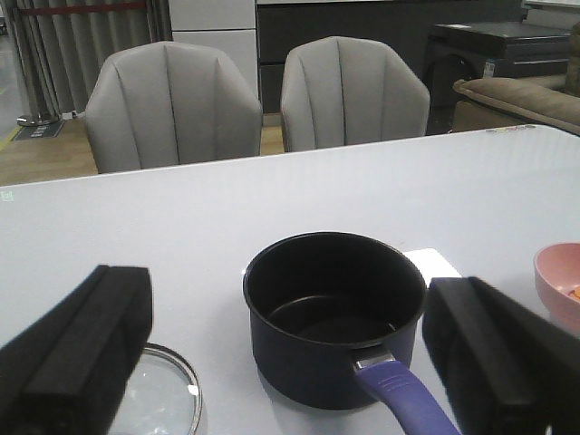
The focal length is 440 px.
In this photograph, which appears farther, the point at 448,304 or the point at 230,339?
the point at 230,339

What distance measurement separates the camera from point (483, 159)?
2.983 feet

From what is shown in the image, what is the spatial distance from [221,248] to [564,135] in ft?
2.795

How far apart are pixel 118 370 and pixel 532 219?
72.7 centimetres

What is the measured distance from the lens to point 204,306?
0.519m

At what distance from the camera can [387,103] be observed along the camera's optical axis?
142.6 cm

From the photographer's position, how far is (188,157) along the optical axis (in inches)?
54.77

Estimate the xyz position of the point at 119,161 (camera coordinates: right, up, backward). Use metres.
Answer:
(-0.486, 0.101, -1.264)

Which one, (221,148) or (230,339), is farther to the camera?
(221,148)

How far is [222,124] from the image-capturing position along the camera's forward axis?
1341mm

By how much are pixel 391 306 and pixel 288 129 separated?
35.66 inches

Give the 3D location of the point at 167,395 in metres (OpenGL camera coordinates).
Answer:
(-0.114, -0.183, -0.413)

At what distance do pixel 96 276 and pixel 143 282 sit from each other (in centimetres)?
1.1

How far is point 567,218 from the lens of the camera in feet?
2.267

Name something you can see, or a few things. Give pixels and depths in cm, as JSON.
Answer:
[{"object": "purple handle", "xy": [399, 399], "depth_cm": 29.0}, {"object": "lid", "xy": [159, 399], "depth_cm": 41.0}]

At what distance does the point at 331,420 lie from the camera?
387 mm

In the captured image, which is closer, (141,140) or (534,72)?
(141,140)

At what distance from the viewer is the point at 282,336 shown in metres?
0.363
